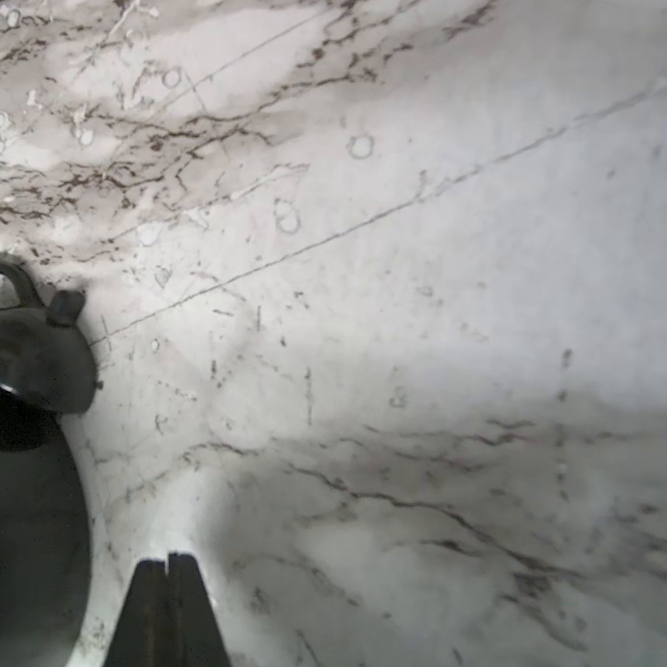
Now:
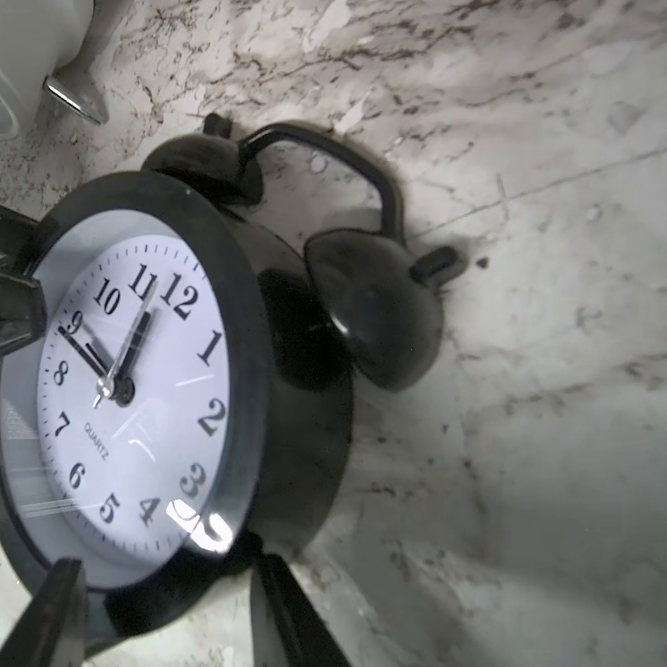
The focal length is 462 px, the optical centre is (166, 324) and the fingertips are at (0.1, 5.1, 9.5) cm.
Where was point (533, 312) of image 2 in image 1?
[132, 421]
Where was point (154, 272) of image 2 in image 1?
out of view
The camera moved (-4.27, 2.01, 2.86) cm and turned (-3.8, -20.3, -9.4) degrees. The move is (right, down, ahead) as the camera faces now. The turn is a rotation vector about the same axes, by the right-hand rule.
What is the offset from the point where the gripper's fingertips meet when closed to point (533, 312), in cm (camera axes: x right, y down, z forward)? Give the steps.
In image 1: (132, 421)
Lens distortion: small
With the camera's turn undone = (132, 421) rotated by (3.8, 20.3, 9.4) degrees = (284, 399)
Disparity in x = 284 - 533 = -249 px
Pixels from centre = 284 - 166 = 118 px
Depth = (focal length * move right - pixels from centre * move ahead) / disparity = (462 * (-4.27) - 118 * 2.86) / (-249) = (-1972.74 - 337.48) / (-249) = -2310.22 / (-249) = 9.3 cm
Right of the camera = (x - centre x) * depth / focal length = (533 - 166) * 9.3 / 462 = 7.4 cm
Down from the camera = (y - centre y) * depth / focal length = (312 - 324) * 9.3 / 462 = -0.2 cm
From the fingertips = (right, down, depth) - fingertips = (7.4, -0.2, 9.3) - (0.1, 5.1, 9.5) = (7.3, -5.3, -0.2) cm
Would the fingertips close on that exact spot? no
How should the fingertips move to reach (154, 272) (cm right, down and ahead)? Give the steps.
In image 1: out of view, so can't triangulate
Depth ≈ 11.7 cm
Right of the camera = (x - centre x) * depth / focal length = (154 - 166) * 11.7 / 462 = -0.3 cm
Down from the camera = (y - centre y) * depth / focal length = (272 - 324) * 11.7 / 462 = -1.3 cm
From the fingertips = (right, down, depth) - fingertips = (-0.3, -1.3, 11.7) - (0.1, 5.1, 9.5) = (-0.4, -6.4, 2.2) cm
Would the fingertips close on that exact spot? no
